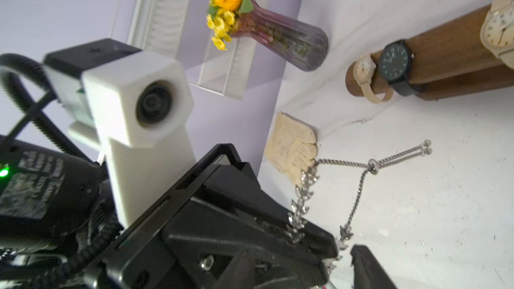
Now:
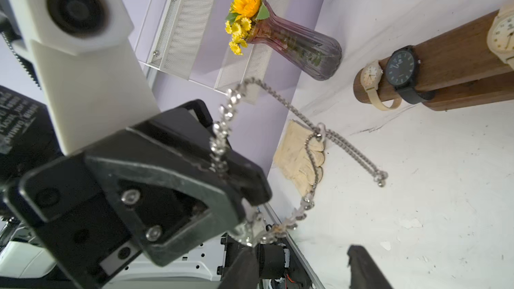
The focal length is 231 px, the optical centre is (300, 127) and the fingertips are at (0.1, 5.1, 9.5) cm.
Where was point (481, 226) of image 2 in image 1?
[474, 210]
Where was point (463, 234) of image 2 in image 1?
[458, 218]
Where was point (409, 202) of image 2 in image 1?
[405, 190]
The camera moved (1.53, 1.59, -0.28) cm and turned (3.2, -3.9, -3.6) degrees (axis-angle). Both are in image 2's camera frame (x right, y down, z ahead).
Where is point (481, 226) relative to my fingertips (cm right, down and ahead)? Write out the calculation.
Same point in image 1: (474, 210)
Lens distortion: small
Without the rotation = (474, 210) rotated by (-3.2, 3.9, 3.6) degrees = (498, 242)
Shift in x = 498 - 481 = 17 px
Pixels from centre = 498 - 300 = 198 px
Depth = (focal length * move right - pixels from centre * move ahead) / shift = (231 * 1.53 - 198 * (-0.28)) / 17 = (353.43 - (-55.44)) / 17 = 408.87 / 17 = 24.1 cm
Right of the camera ≈ 18.9 cm
Down from the camera ≈ 9.6 cm
Offset = (right, down, depth) - fingertips = (18.9, 9.6, 24.1) - (0.1, 5.1, 9.5) = (18.8, 4.5, 14.6) cm
Between the fingers? no
